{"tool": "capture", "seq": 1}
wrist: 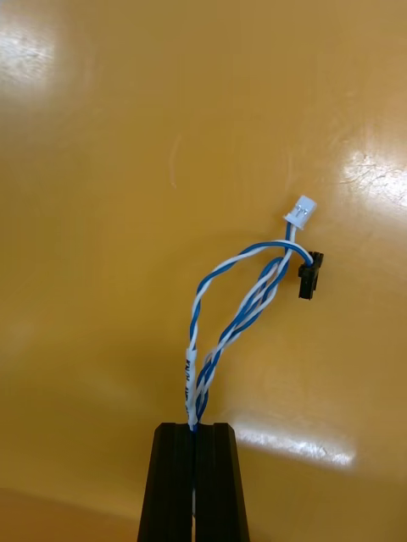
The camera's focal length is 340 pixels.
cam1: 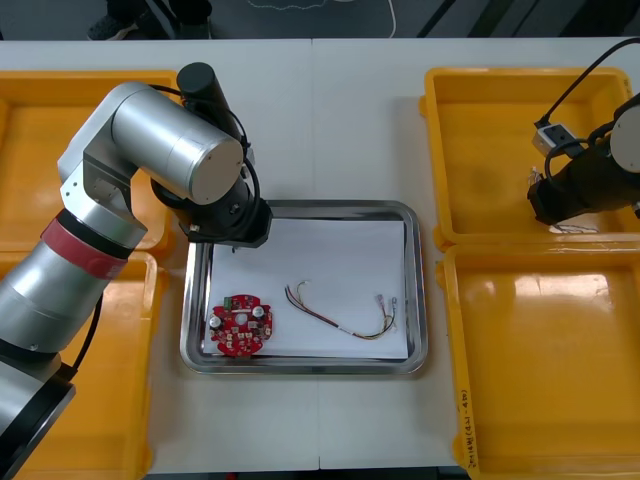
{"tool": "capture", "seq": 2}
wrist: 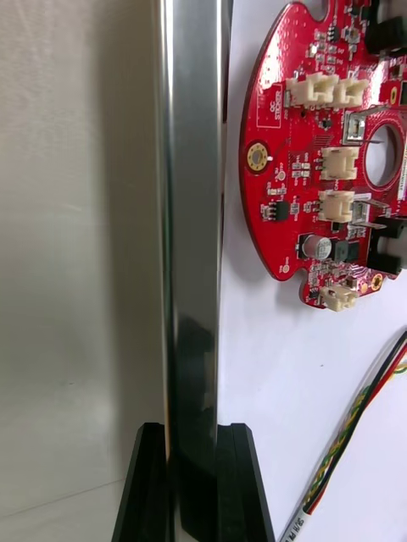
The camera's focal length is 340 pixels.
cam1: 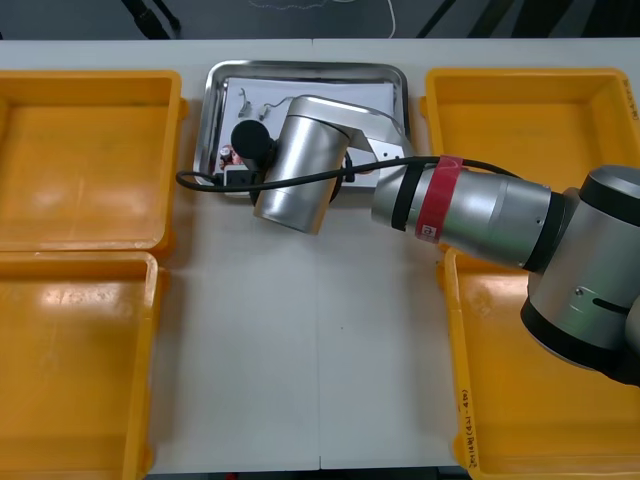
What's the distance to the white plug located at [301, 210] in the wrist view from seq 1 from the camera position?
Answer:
About 0.095m
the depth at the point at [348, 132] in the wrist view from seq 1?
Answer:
About 0.090m
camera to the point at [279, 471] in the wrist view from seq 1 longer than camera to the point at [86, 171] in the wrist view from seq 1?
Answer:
Yes
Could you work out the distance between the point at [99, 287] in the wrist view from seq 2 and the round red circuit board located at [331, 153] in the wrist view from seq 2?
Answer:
About 0.087m
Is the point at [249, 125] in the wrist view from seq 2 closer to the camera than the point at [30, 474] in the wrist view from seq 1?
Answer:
Yes
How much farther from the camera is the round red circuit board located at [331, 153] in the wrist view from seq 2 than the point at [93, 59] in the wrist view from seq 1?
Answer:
0.025m
